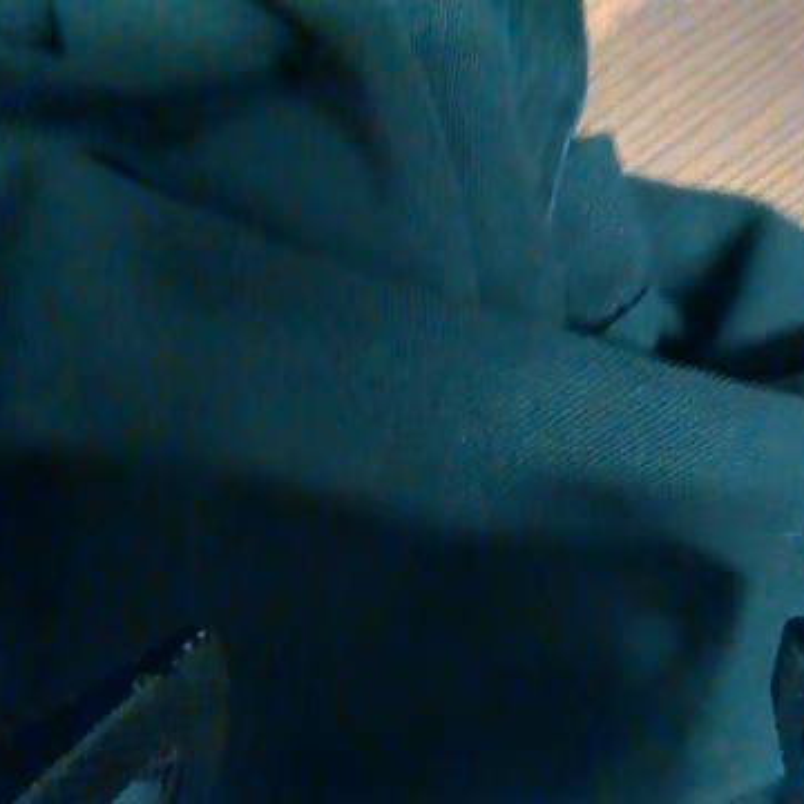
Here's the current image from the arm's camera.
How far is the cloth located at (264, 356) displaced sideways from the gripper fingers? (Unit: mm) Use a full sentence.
The sideways correction needed to align the end effector with the cloth located at (264, 356) is 30mm to the left.
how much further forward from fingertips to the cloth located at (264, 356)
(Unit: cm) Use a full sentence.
Along the gripper's pointing direction, the cloth located at (264, 356) lies ahead of the fingertips by 2.2cm.
